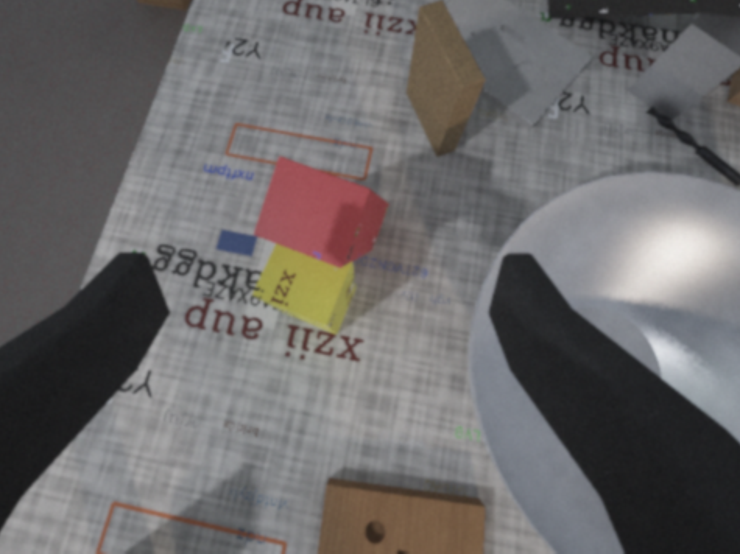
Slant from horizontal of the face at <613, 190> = 73°
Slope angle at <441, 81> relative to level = 90°
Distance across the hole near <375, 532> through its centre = 0.013 m
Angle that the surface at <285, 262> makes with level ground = 0°
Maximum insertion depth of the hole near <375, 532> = 0.007 m
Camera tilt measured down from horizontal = 78°
